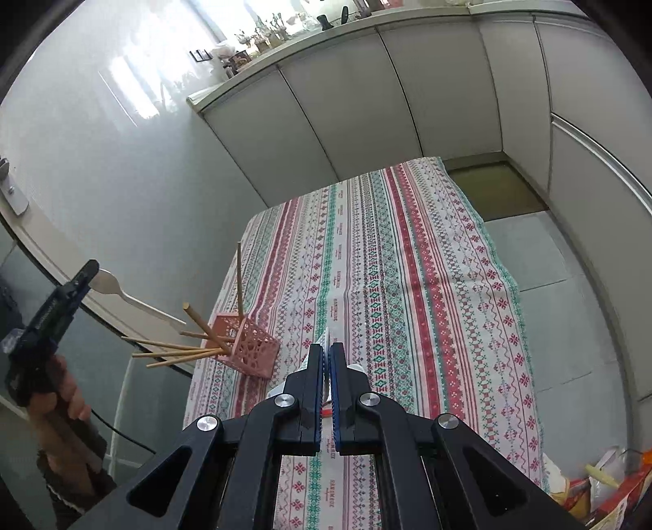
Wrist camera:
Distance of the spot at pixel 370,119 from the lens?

Looks like 33 inches.

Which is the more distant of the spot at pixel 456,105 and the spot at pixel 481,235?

The spot at pixel 456,105 is the farther one.

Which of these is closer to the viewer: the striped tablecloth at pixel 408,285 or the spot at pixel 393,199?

The striped tablecloth at pixel 408,285, by the look of it.

